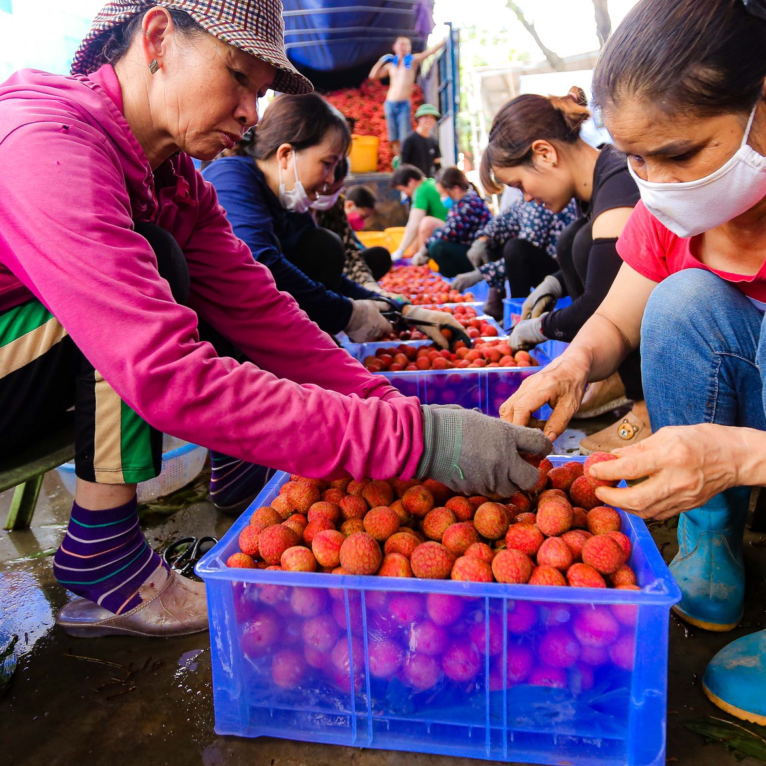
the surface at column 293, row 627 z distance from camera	78.5 cm
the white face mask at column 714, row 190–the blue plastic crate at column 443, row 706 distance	55.4 cm
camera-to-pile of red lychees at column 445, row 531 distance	84.3 cm
